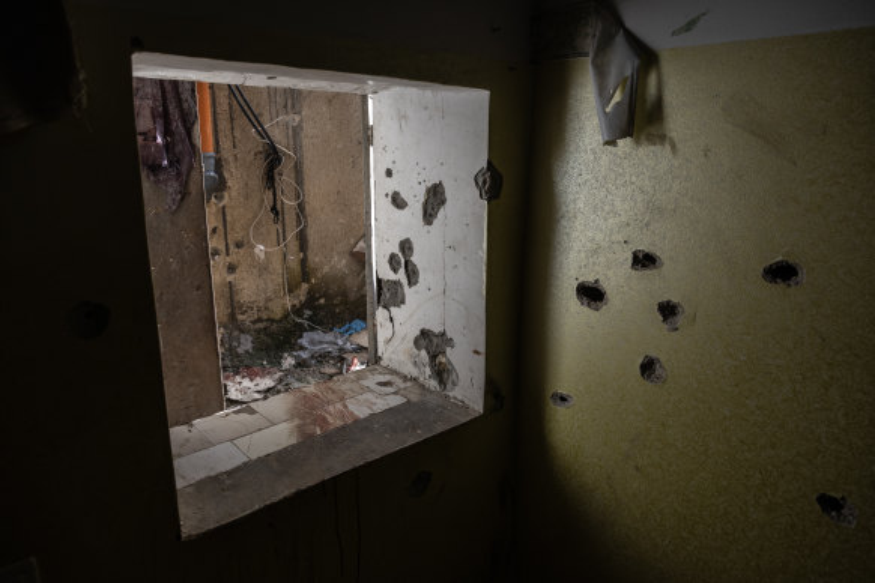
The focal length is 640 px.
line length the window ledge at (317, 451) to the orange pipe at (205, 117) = 2.2 meters
